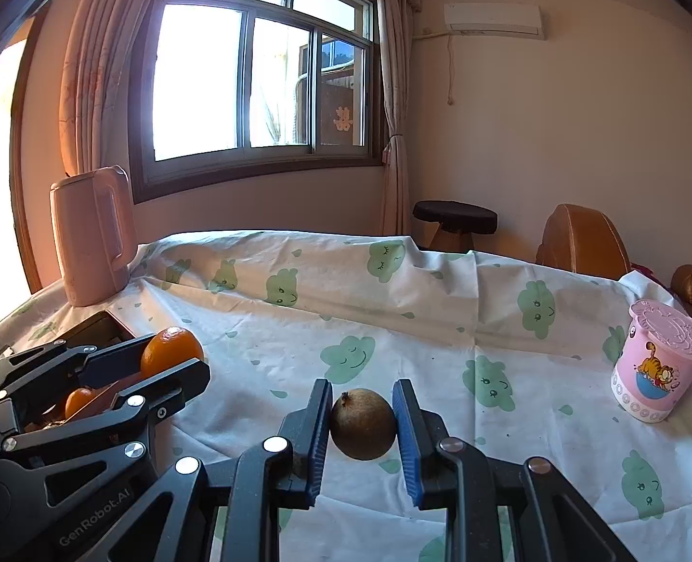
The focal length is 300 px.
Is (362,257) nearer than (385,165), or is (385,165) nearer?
(362,257)

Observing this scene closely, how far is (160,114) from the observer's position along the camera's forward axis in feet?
3.172

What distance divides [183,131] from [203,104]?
0.174m

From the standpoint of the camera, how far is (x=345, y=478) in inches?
5.75

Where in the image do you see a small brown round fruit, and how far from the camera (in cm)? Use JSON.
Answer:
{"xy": [363, 424], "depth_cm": 9.5}

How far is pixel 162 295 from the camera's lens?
35.4 centimetres

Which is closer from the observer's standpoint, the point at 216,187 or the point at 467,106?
the point at 216,187

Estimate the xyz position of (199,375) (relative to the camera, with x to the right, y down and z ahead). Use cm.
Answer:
(-7.1, 4.4, 12.5)

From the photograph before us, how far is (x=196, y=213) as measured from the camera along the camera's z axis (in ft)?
3.916

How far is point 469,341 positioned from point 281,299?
213mm

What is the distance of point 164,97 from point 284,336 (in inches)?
53.09

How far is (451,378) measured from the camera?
0.220m

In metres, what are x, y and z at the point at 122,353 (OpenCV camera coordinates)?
(-0.119, 0.034, 0.120)

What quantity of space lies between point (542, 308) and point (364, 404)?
0.250m

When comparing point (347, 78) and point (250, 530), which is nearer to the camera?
point (250, 530)

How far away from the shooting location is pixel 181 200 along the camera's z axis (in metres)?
1.116

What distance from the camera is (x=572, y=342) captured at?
9.28 inches

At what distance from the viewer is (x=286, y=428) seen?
3.41 inches
